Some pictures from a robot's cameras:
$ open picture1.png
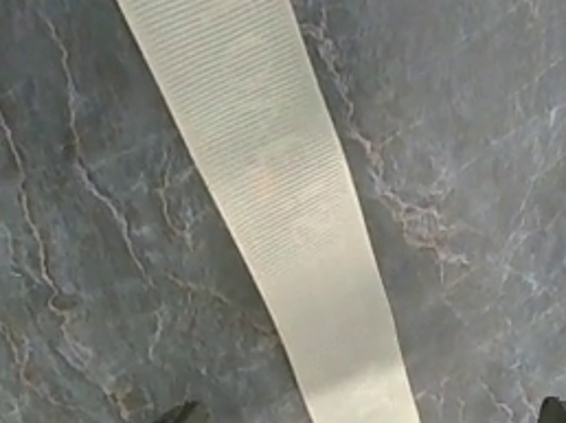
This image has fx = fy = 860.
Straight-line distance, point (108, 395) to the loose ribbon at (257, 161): 5.6 centimeters.
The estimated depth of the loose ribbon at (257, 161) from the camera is 15.8 centimeters.
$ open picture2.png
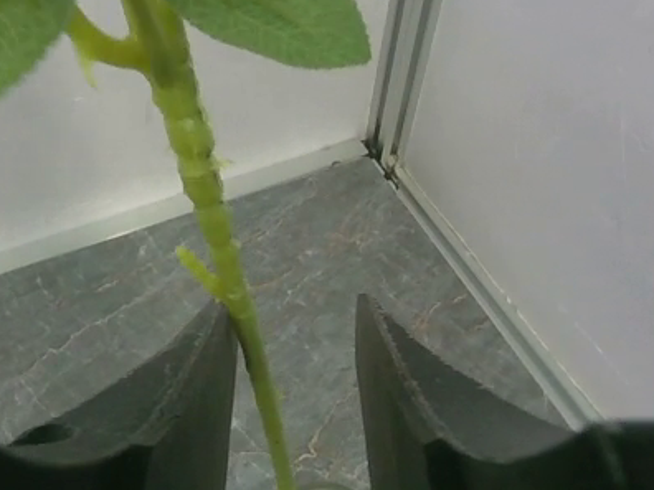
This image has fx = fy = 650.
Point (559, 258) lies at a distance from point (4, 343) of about 39.8 centimeters.
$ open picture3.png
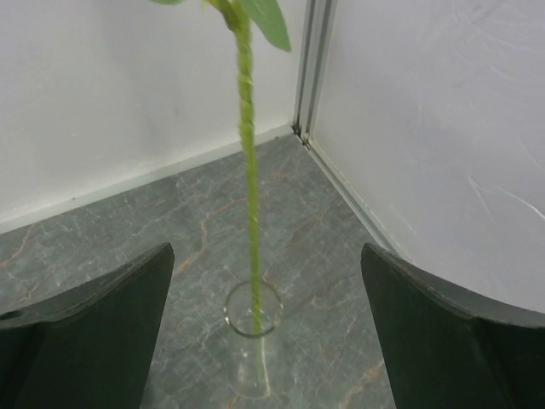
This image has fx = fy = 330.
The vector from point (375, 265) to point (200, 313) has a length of 31.9 centimeters.
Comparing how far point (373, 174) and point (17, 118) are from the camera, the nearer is point (17, 118).
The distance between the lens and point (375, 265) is 12.9 centimeters.
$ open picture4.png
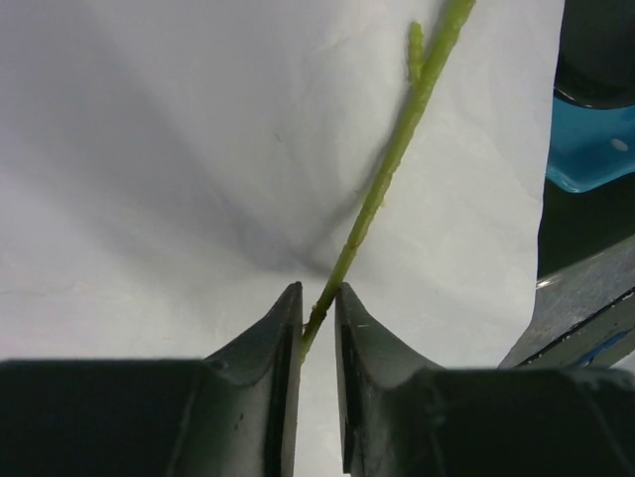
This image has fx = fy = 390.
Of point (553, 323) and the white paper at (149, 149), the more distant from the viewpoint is point (553, 323).
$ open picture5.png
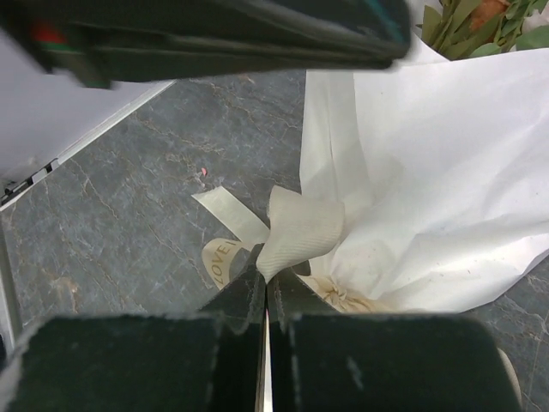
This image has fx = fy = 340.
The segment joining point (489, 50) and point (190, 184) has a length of 26.9 centimeters.
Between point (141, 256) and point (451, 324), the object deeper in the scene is point (141, 256).
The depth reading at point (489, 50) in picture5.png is 23.6 centimeters.
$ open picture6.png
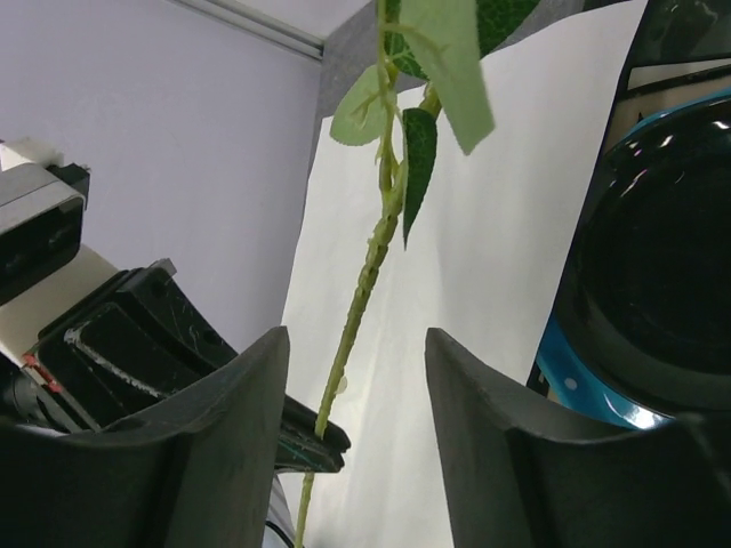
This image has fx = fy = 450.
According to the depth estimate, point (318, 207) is 67.7 centimeters from the camera.
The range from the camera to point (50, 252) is 17.8 centimeters.
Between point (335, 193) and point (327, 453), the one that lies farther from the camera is point (335, 193).
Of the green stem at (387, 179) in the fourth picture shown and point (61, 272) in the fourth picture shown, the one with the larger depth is point (61, 272) in the fourth picture shown.
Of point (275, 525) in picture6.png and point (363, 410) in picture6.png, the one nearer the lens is point (363, 410) in picture6.png.
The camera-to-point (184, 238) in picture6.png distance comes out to 70.1 centimeters.
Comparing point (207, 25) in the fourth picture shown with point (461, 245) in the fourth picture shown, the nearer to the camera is point (207, 25) in the fourth picture shown.
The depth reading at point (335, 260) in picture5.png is 21.4 centimeters.
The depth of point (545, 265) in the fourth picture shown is 18.4 centimeters.
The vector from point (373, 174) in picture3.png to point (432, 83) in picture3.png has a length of 16.6 centimeters.
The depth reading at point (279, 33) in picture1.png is 14.8 centimeters.
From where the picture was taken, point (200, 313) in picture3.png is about 40.2 centimeters away.
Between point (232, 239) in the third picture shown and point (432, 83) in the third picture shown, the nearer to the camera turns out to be point (432, 83) in the third picture shown.
